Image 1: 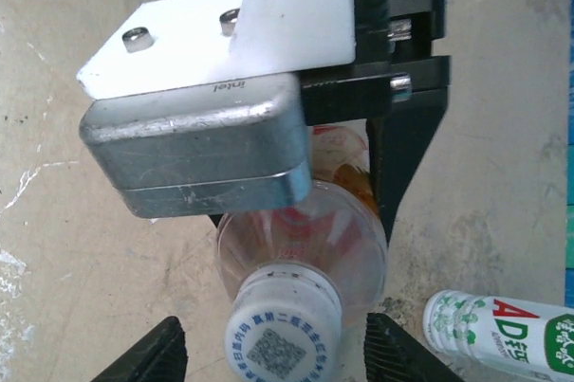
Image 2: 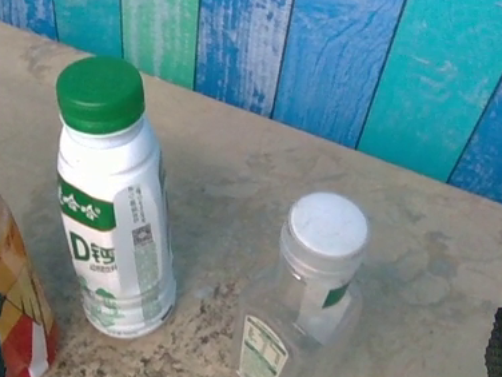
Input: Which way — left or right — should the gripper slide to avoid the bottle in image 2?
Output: Right.
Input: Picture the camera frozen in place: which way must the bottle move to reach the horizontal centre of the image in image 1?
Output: Left.
